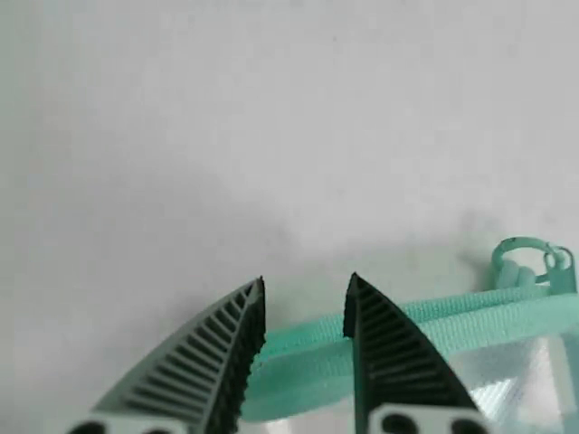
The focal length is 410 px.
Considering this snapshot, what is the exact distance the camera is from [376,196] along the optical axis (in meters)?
0.17

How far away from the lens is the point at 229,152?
0.17m

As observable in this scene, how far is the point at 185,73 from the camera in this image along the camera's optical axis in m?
0.17

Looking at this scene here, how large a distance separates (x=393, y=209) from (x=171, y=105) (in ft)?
0.33

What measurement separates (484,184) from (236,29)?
124 millimetres

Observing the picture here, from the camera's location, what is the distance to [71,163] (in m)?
0.16

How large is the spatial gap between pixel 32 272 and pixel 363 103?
0.479 feet

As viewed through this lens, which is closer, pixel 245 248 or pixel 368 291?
pixel 368 291

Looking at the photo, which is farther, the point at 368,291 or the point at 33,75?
the point at 33,75

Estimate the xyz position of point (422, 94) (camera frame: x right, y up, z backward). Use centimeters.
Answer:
(5.8, 5.4, -17.8)

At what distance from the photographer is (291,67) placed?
172mm

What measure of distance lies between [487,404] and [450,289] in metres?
0.05

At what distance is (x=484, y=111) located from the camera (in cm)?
18.0

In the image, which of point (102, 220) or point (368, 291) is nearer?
point (368, 291)

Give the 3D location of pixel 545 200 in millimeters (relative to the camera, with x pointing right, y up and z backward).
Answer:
(112, 8, -179)

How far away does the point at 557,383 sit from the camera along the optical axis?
0.17m

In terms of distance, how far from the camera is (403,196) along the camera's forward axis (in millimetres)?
172
